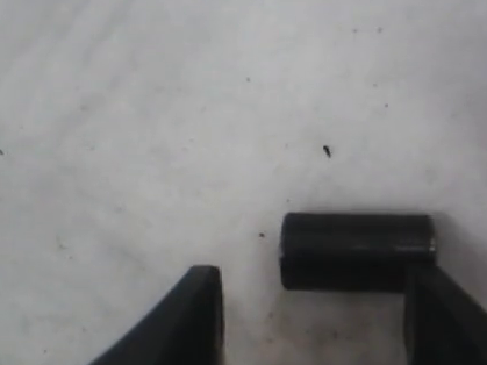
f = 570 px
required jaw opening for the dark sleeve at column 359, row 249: 17 millimeters
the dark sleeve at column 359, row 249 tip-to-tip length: 33 millimeters
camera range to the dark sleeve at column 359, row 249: 122 millimeters
